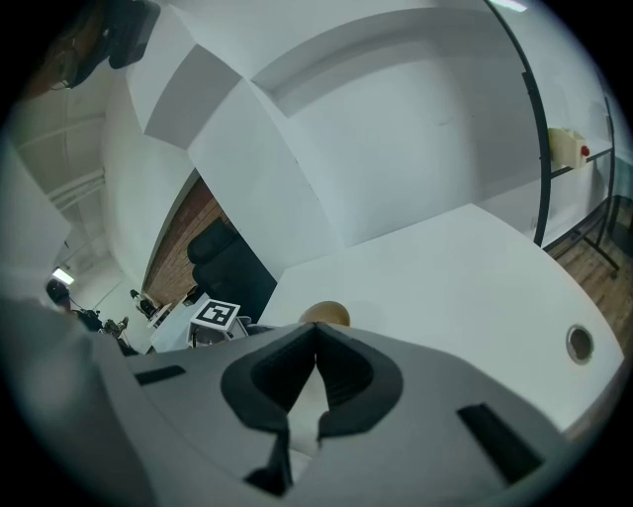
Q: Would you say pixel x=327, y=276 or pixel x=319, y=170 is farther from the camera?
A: Pixel x=319, y=170
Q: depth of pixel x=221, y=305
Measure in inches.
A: Approximately 9 inches
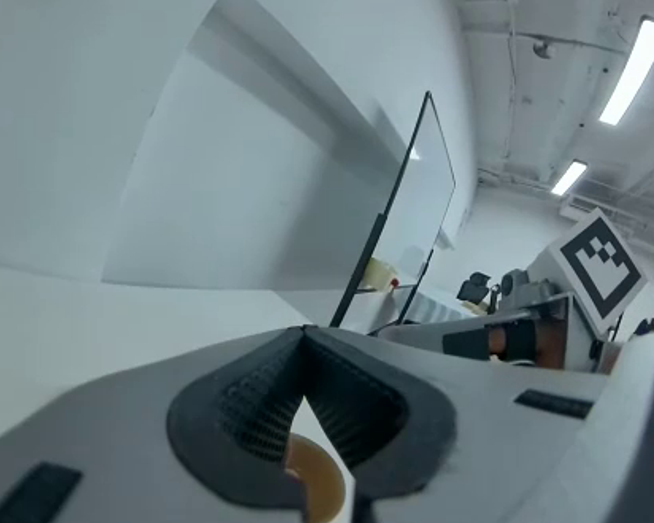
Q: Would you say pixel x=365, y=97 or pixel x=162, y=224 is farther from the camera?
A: Pixel x=365, y=97
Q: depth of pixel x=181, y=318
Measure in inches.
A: Approximately 16 inches
